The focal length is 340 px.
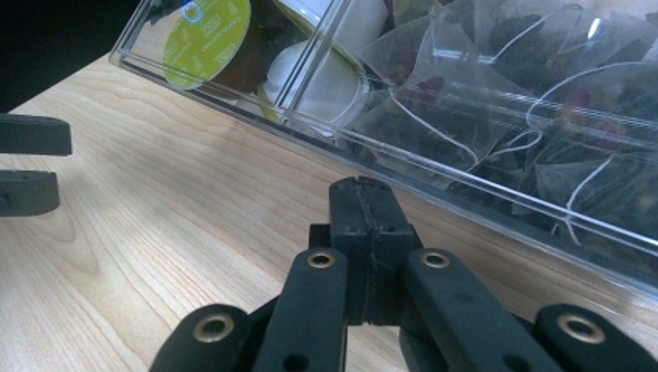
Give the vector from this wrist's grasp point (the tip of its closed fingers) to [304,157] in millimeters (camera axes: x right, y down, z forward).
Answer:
(-24, -25, 110)

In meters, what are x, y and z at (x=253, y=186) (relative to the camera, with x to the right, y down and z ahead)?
(-0.048, 0.001, 0.216)

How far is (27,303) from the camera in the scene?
0.194 metres

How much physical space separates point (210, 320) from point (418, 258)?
0.043 metres

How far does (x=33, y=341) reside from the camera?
17.7cm

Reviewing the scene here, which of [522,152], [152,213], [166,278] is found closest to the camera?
[522,152]

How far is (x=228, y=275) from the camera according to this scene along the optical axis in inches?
7.00

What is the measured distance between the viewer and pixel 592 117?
104mm

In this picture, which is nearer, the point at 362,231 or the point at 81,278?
the point at 362,231

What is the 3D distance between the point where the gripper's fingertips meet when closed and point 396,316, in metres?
0.041

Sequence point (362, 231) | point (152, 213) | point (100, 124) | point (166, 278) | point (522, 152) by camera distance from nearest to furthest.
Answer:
point (362, 231), point (522, 152), point (166, 278), point (152, 213), point (100, 124)

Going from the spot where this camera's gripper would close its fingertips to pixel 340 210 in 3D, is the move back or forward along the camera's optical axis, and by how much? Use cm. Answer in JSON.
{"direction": "back", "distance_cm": 2.1}

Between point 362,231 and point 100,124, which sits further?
point 100,124

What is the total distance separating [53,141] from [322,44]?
0.640 ft

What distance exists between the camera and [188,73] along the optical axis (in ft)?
0.495

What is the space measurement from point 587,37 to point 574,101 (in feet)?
0.085

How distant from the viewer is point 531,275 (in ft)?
0.479

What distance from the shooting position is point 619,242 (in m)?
0.089

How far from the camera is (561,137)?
0.106 meters

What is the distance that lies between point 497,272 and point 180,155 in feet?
0.725

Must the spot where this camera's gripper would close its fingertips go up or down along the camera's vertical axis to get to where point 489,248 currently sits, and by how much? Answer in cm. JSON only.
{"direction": "down", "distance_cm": 2.3}

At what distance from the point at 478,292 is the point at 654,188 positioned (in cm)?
7.1

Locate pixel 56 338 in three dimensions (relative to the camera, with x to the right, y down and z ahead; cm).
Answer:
(-14.2, 8.0, 17.5)

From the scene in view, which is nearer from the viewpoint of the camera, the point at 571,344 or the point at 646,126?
the point at 571,344

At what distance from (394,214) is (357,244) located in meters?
0.015

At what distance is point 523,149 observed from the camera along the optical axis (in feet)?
0.355

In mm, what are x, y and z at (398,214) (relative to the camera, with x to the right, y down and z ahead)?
(18, 8, 88)
